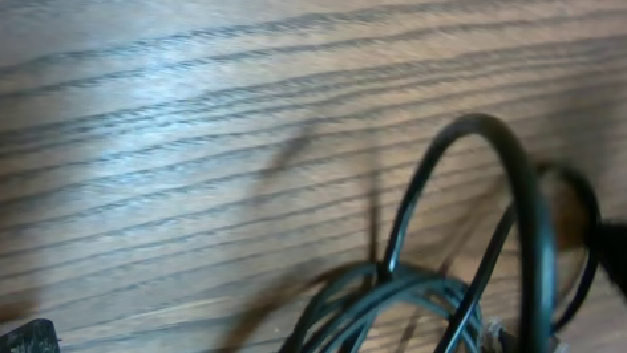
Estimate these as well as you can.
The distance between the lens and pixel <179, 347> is 12.1 cm.
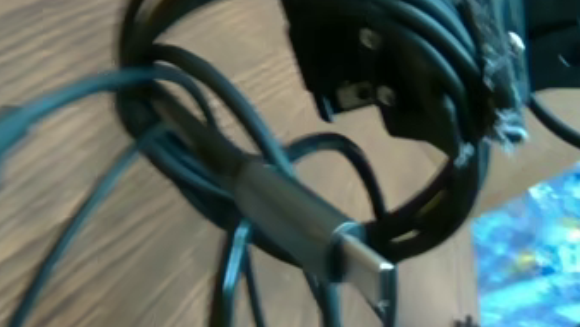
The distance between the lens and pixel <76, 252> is 27.0 cm.
